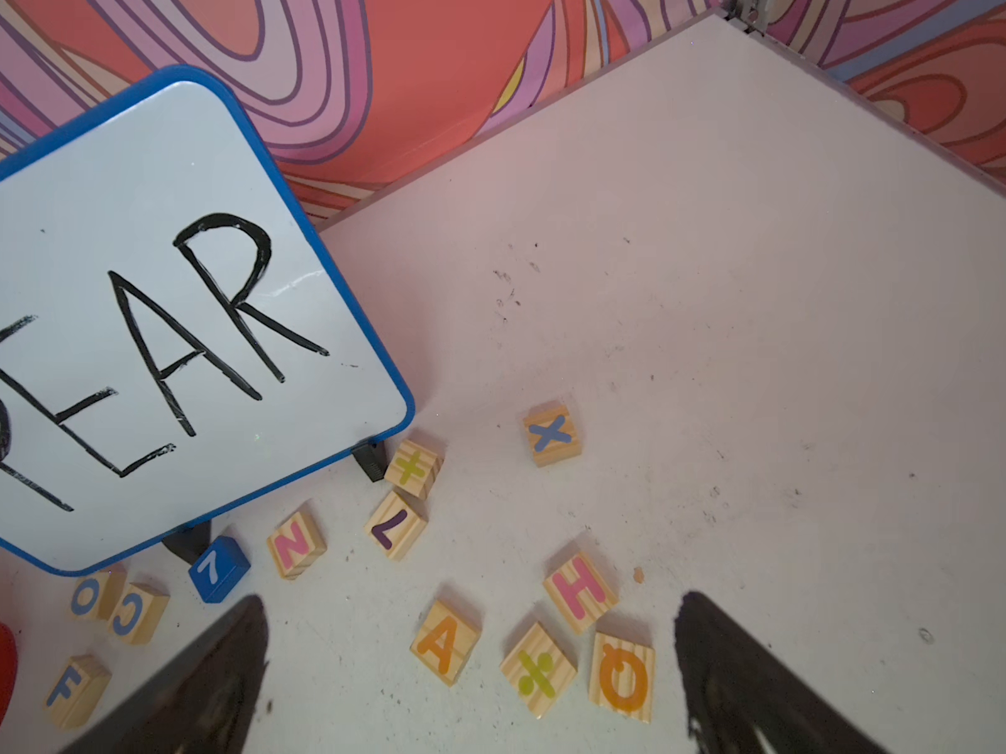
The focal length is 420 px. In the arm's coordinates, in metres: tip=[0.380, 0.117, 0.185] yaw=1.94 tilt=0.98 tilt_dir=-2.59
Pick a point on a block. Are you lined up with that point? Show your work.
Block: at (540, 671)
Going straight down, the gripper lands at: (558, 619)
Error right in the picture ≈ -0.010 m
Error up in the picture ≈ -0.024 m
Picture right, in the arm's axes = (cos(yaw), sin(yaw)) = (cos(1.94), sin(1.94)) = (-0.361, 0.933)
Picture up, in the arm's axes = (-sin(yaw), cos(yaw)) = (-0.933, -0.361)
Move = error right * picture right + error up * picture up = -0.010 * (-0.361, 0.933) + (-0.024) * (-0.933, -0.361) = (0.026, -0.001) m
New position = tip + move = (0.380, 0.117) + (0.026, -0.001) = (0.406, 0.116) m
Distance to move = sqrt(0.026^2 + (-0.001)^2) = 0.026 m
Lined up (within 0.02 m)? 0.026 >= 0.02, so no
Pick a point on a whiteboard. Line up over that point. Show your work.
Whiteboard: at (141, 359)
Going straight down, the gripper lands at: (558, 619)
Error right in the picture ≈ -0.225 m
Error up in the picture ≈ 0.123 m
Picture right, in the arm's axes = (cos(yaw), sin(yaw)) = (cos(1.94), sin(1.94)) = (-0.361, 0.933)
Picture up, in the arm's axes = (-sin(yaw), cos(yaw)) = (-0.933, -0.361)
Move = error right * picture right + error up * picture up = -0.225 * (-0.361, 0.933) + 0.123 * (-0.933, -0.361) = (-0.034, -0.254) m
New position = tip + move = (0.380, 0.117) + (-0.034, -0.254) = (0.346, -0.137) m
Distance to move = sqrt((-0.034)^2 + (-0.254)^2) = 0.256 m
Lined up before moving (within 0.02 m)? 0.256 >= 0.02, so no
